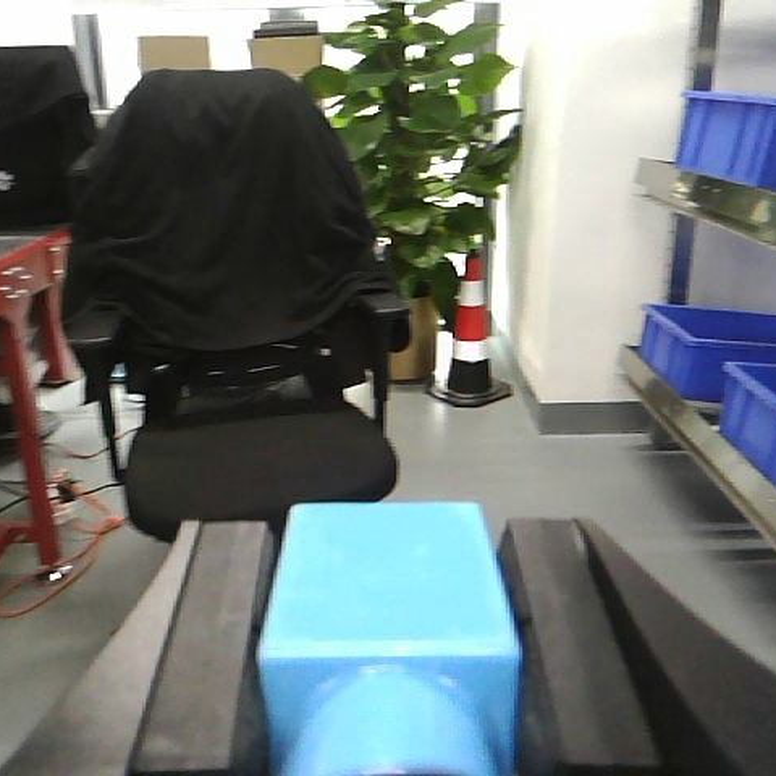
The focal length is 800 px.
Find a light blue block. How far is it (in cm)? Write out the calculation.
Location: (388, 650)
Edge pixels: (261, 639), (516, 639)
Apparent size = 516 - 261 = 255 px
Actual size: about 2.7 cm
Distance from the camera = focal length * actual size / apparent size = 800 * 2.7 / 255 = 8.5 cm
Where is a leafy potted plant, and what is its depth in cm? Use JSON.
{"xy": [413, 125], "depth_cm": 246.2}
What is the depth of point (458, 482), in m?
2.24
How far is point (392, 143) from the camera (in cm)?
256.6
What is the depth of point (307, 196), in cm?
168.6
